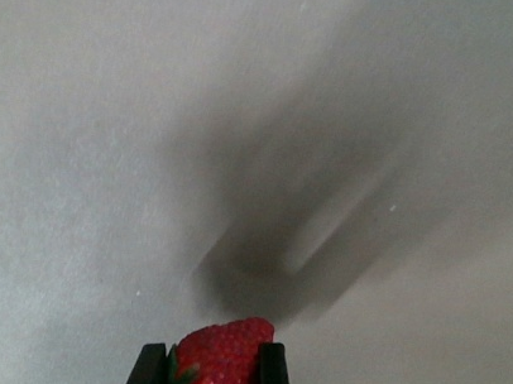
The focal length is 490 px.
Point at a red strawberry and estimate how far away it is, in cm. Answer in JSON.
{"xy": [215, 360], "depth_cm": 14.2}
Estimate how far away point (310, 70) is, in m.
0.148
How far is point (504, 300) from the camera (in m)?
0.172
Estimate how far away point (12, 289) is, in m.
0.181
